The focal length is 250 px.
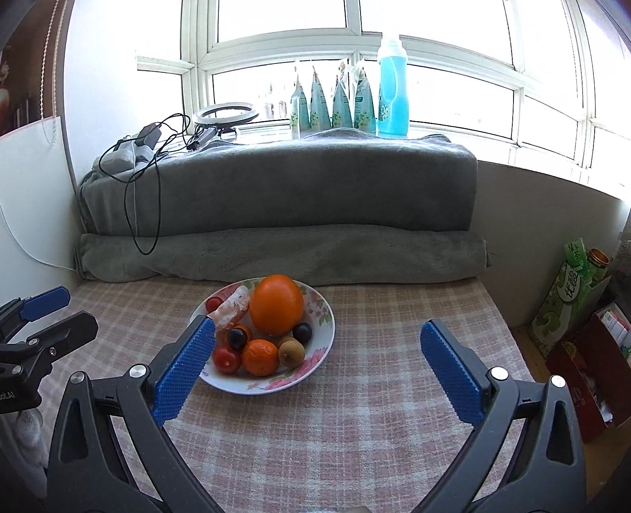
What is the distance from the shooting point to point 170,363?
71 mm

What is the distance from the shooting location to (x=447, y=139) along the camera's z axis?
0.374 metres

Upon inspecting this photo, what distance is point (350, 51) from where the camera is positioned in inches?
30.07

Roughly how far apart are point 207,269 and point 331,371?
0.251m

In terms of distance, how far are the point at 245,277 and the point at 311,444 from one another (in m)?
0.264

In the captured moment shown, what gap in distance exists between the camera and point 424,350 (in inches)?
3.95

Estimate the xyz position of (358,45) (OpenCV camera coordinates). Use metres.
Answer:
(0.178, -0.869, 0.739)

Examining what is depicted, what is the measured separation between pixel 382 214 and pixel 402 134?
35.2cm

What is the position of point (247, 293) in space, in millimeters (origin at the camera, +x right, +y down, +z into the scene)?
(-85, 47, 302)

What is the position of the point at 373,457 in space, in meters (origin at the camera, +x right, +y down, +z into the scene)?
(0.051, 0.179, 0.163)

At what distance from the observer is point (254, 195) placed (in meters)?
0.365

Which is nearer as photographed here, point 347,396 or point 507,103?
point 347,396

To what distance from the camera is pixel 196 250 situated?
0.371m

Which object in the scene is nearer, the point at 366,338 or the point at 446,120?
the point at 366,338

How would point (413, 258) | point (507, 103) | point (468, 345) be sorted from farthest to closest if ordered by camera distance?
point (507, 103), point (413, 258), point (468, 345)

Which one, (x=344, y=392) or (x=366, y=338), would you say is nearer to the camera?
(x=344, y=392)

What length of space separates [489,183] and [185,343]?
1.471ft

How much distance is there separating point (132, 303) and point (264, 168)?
1.072 feet

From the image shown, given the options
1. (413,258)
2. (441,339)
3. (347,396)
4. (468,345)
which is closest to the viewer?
(441,339)

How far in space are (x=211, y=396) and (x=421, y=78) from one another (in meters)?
1.295

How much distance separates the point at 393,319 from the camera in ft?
1.024

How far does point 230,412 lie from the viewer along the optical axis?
21.0cm

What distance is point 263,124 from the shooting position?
0.939 meters
